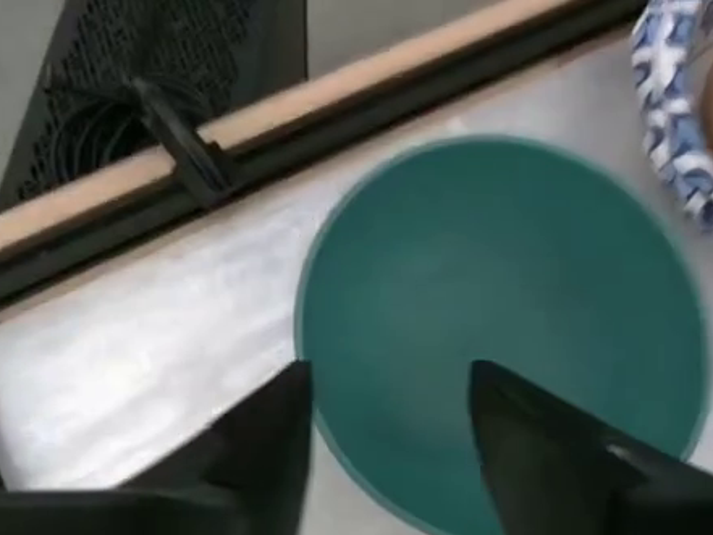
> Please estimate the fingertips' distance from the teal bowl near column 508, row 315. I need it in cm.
The teal bowl near column 508, row 315 is 14 cm away.
